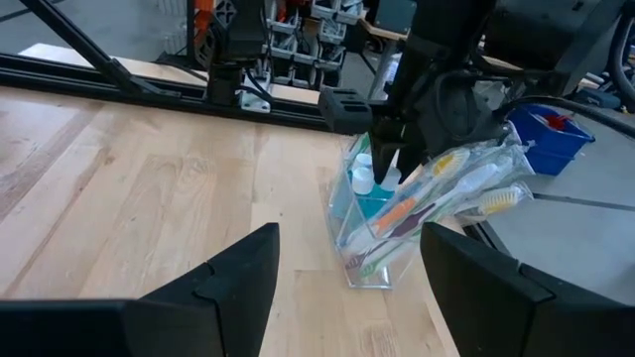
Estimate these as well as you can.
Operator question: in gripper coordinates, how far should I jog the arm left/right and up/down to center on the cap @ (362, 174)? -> The gripper should go 1.4 inches to the right and 2.4 inches down.
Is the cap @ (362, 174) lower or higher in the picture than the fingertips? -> In the picture, the cap @ (362, 174) appears higher than the fingertips.
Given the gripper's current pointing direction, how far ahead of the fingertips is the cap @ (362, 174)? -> 9.2 inches in the pointing direction.
